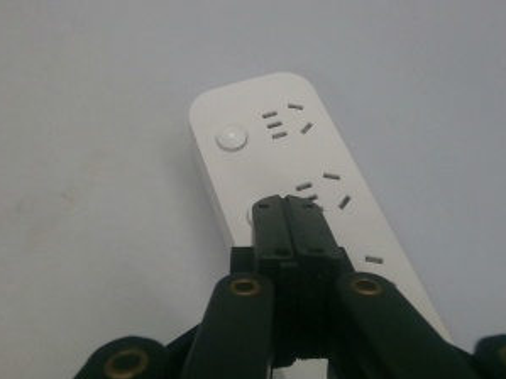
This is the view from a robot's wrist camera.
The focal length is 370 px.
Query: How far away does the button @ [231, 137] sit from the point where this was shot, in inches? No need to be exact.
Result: 7 inches
